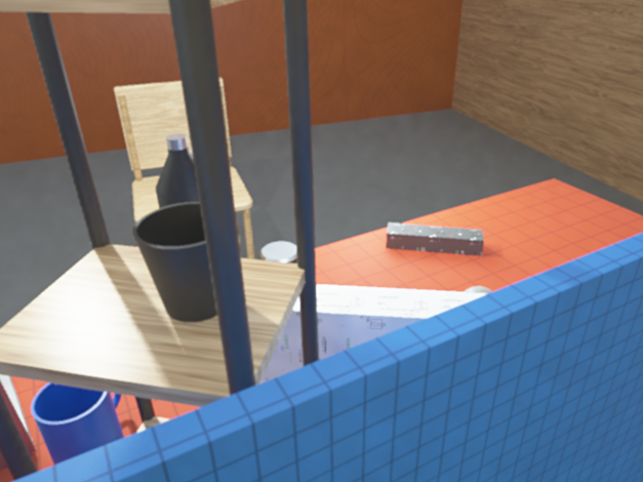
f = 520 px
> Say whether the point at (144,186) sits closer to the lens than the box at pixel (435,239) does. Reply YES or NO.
NO
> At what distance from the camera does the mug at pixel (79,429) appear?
About 59.5 cm from the camera.
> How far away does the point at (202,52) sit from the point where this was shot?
I'd estimate 24.2 cm.
